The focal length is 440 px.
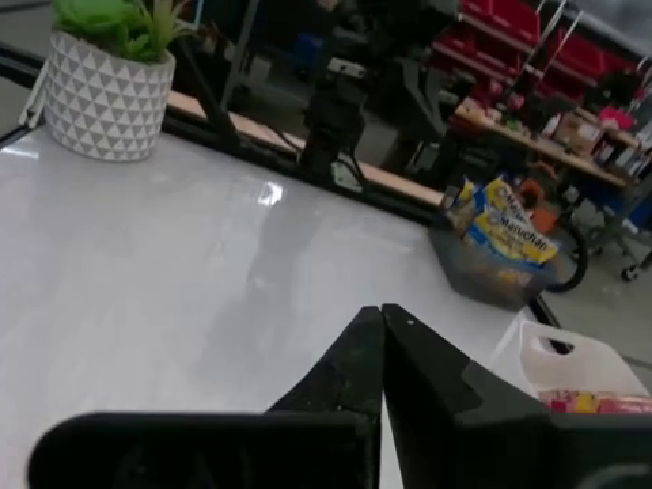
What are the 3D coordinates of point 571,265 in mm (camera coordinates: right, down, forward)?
(1829, 158, 3218)

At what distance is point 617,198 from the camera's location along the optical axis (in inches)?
131.61

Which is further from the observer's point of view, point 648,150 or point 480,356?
point 648,150

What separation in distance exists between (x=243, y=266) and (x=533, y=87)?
14.941 ft

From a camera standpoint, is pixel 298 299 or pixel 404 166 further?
pixel 404 166

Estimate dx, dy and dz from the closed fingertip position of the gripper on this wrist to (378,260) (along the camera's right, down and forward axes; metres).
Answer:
(0.058, 0.002, 0.485)

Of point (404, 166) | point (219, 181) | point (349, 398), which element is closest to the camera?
point (349, 398)

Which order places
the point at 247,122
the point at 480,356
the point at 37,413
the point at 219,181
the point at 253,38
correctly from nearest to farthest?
the point at 37,413 → the point at 480,356 → the point at 219,181 → the point at 247,122 → the point at 253,38

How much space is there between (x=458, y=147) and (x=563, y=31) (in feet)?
7.25

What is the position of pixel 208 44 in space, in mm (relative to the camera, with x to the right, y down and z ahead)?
(-698, -1191, 2613)

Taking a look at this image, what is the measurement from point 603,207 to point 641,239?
39.1 cm

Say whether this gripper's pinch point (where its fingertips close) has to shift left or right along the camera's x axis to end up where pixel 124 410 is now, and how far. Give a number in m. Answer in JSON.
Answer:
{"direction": "left", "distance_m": 0.149}

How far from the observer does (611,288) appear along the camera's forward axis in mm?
3279

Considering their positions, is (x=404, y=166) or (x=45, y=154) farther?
(x=404, y=166)

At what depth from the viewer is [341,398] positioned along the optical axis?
6.1 centimetres

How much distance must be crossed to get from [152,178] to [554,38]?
15.348 ft

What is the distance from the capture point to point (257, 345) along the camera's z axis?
0.39 metres

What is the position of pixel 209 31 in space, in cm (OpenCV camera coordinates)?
(-65.9, -120.8, 249.6)

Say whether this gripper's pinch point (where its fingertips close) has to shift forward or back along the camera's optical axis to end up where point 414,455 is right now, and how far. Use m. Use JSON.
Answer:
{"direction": "back", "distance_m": 0.034}

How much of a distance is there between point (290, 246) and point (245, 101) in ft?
8.71

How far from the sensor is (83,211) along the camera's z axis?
0.44 metres

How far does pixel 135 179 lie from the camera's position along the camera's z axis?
1.698 feet

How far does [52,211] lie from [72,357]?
0.18 metres

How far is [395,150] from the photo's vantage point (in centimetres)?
319.5

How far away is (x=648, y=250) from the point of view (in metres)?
3.57

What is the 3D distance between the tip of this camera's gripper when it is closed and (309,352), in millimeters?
312

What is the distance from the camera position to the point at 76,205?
44.2 cm
